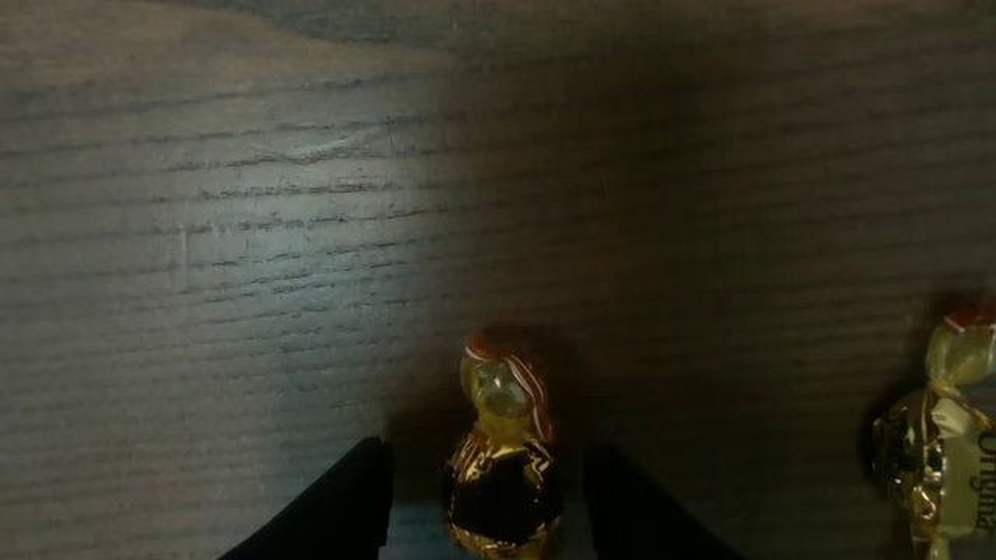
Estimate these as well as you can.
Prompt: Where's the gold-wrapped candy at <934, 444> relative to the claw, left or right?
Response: Right.

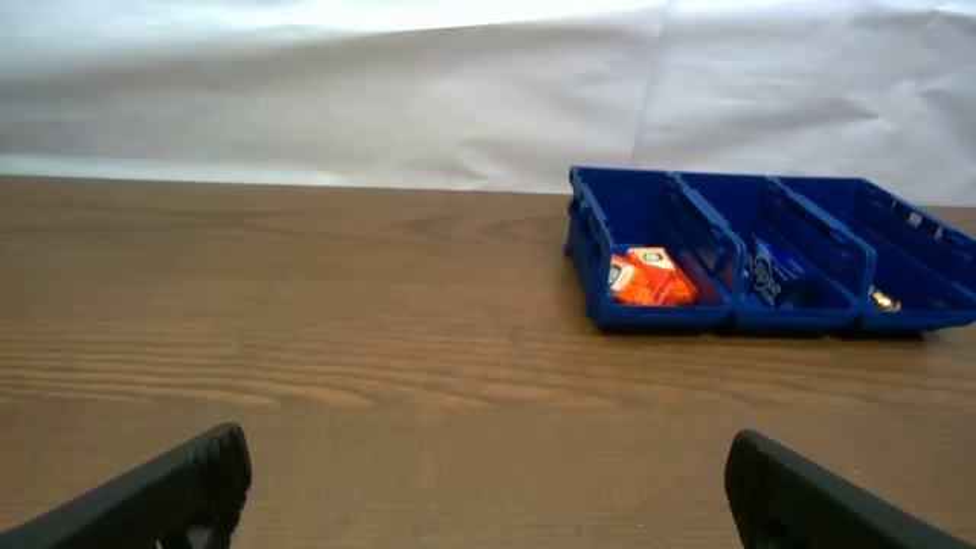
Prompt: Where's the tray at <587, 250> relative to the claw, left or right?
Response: Right.

